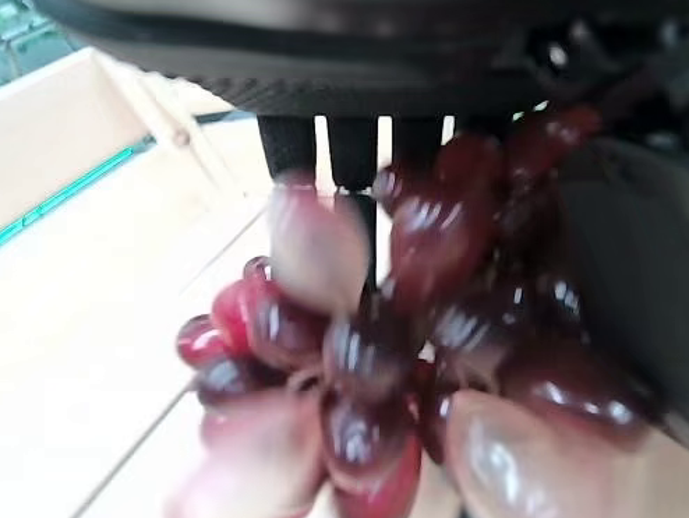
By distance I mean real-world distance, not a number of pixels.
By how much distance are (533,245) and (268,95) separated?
59 mm

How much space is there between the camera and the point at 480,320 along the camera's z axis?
8.9 cm

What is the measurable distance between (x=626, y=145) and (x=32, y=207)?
30.8 cm

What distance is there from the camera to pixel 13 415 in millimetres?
237

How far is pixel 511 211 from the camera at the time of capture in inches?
3.29

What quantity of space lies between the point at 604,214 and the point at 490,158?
2.6cm

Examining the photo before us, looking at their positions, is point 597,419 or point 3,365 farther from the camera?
point 3,365

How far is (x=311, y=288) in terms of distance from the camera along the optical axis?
91mm

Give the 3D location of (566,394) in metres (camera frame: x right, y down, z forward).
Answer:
(0.043, 0.026, 0.081)

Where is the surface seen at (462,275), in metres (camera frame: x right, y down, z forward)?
(0.025, 0.003, 0.088)

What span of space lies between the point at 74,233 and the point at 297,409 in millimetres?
249

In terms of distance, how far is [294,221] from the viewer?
0.09 metres

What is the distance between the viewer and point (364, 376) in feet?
0.28

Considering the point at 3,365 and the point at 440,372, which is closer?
the point at 440,372

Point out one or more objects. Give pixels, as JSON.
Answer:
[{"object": "dark red berries", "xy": [385, 359]}]

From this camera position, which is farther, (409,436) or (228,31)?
(409,436)

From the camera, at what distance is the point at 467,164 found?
0.281ft

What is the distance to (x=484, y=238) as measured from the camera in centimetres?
8.5
